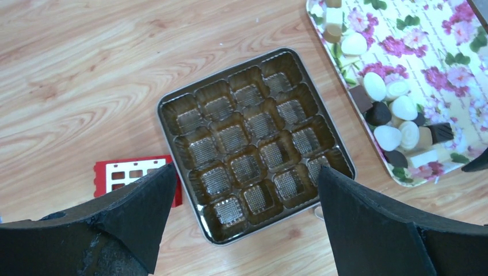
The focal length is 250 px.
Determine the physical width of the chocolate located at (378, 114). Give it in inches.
1.2 inches
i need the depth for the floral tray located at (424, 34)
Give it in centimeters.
35.3 centimeters
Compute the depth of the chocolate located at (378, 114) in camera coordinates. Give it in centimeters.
32.2 centimeters
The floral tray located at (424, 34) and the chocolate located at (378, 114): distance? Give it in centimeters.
14.8 centimeters
